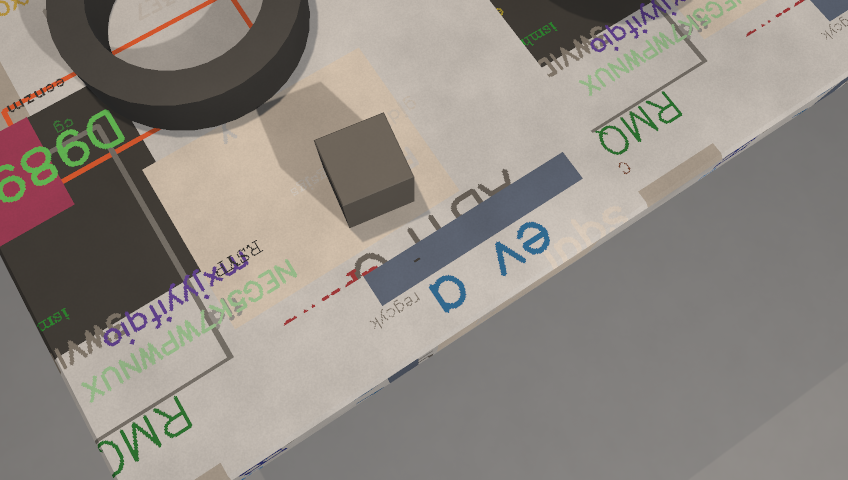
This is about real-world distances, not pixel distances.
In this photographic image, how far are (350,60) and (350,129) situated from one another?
0.056 m

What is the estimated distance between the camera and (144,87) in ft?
0.940

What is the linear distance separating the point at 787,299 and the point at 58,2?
1.189 meters

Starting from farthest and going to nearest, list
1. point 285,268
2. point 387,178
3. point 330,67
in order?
point 330,67 > point 285,268 > point 387,178

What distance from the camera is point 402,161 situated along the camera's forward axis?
27.3 centimetres

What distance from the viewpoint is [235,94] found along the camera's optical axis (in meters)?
0.292

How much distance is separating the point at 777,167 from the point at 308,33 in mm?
1152

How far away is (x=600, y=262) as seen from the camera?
3.938 ft

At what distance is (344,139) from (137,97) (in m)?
0.087

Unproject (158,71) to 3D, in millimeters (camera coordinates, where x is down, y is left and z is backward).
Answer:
(-69, 109, -289)

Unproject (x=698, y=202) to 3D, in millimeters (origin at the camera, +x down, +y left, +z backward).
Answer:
(-65, -479, -1231)

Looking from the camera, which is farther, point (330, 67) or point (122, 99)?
point (330, 67)

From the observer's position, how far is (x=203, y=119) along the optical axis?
0.985 feet

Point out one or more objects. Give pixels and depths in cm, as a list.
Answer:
- cube (366, 169): 27.2 cm

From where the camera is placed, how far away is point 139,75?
288 mm

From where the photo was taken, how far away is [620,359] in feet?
3.792

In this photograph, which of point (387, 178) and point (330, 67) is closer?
point (387, 178)

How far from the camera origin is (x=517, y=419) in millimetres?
1128
